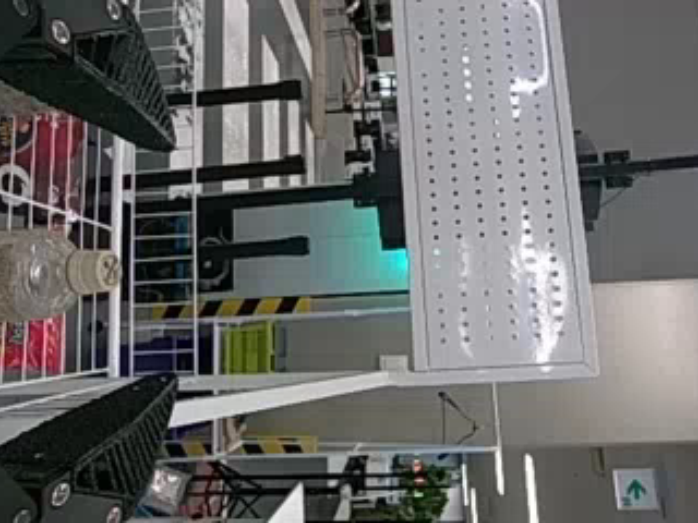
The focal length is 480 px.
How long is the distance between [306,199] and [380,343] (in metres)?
0.86

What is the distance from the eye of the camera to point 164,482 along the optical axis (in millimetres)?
1944

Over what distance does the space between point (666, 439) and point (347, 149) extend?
628.4 cm

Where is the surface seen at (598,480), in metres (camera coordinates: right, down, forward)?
(1.539, 1.352, 2.864)

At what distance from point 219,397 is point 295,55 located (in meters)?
5.72

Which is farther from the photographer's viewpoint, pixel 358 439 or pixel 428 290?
pixel 358 439

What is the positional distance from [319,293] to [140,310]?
0.83 meters

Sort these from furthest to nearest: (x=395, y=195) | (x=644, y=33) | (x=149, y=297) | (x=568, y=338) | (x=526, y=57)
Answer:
(x=644, y=33), (x=149, y=297), (x=395, y=195), (x=526, y=57), (x=568, y=338)

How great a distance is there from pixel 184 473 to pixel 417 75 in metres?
2.06

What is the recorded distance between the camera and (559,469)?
10.386 ft

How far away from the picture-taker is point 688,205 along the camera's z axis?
227.1 centimetres

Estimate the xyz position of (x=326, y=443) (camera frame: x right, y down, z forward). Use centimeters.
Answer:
(-9.3, 74.2, 193.3)

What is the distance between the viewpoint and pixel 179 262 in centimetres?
224.9

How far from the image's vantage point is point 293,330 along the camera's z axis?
2155 mm

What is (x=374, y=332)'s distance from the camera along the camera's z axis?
2.10 m

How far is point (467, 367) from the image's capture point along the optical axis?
0.49 metres

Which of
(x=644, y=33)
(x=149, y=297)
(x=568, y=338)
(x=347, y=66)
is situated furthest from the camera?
(x=347, y=66)

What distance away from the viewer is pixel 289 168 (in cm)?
176.9

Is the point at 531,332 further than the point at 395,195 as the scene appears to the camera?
No

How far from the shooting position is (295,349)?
213.9 centimetres

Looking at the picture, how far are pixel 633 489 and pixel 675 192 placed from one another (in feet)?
5.38

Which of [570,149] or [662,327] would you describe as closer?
[570,149]

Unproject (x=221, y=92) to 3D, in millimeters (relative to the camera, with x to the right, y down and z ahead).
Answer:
(-487, -646, 1813)
